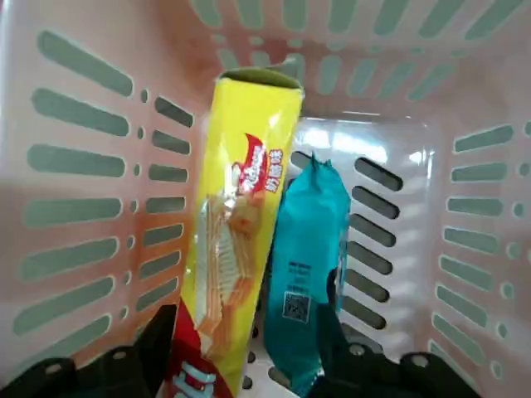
Choose down or up: on screen, which way is the pink basket located at <75, 166> from the teal packet located at <307, 274>?
(a) down (b) up
(b)
Does moving the teal packet located at <307, 274> to where the pink basket located at <75, 166> is mean moving it farther from the camera or closer to the camera?
(a) farther (b) closer
(b)
If the robot picked up the pink basket located at <75, 166>, which horizontal direction would it need to carry it to reach the teal packet located at <307, 274>?
(a) right (b) left
(a)
Which horizontal direction in the frame leads the yellow packet located at <236, 240> to the pink basket located at <75, 166>?
(a) right (b) left
(b)
Regarding the picture, is the yellow packet located at <236, 240> down or up from the pink basket located at <75, 166>?
(a) down (b) up
(a)
